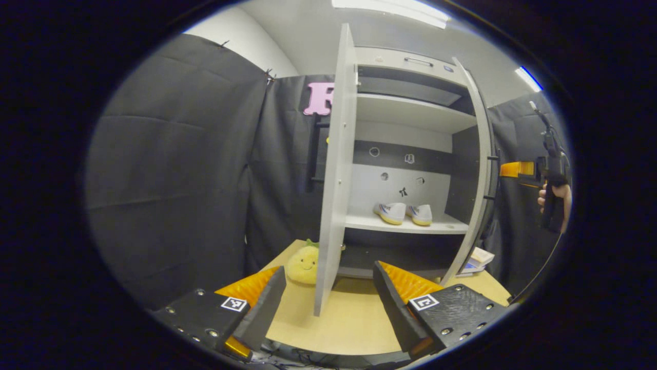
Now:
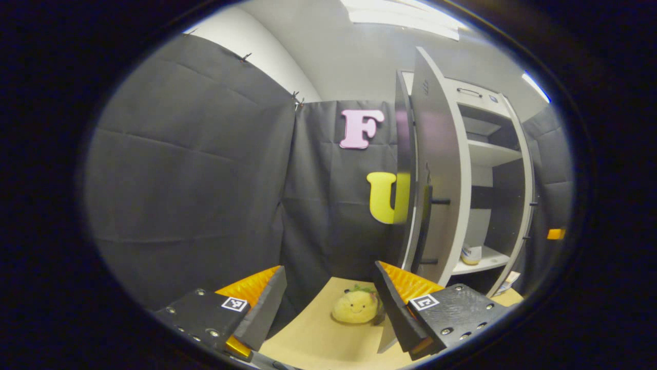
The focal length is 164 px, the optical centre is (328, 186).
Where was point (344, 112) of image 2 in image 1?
[310, 84]
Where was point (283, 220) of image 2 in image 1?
[250, 183]
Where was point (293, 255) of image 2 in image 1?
[258, 212]
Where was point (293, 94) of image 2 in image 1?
[267, 71]
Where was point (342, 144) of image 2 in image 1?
[305, 111]
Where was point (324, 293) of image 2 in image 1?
[285, 251]
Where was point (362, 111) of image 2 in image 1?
[327, 83]
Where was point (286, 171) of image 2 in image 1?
[254, 138]
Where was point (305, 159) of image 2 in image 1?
[271, 126]
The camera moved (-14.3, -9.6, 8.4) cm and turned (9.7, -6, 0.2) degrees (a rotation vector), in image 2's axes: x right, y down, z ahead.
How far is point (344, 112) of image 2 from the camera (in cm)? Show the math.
Same point in image 1: (310, 84)
Lens distortion: too large to triangulate
Depth ≈ 112.4 cm
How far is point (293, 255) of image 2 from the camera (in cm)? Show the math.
Same point in image 1: (258, 212)
Lens distortion: too large to triangulate
Depth ≈ 105.3 cm
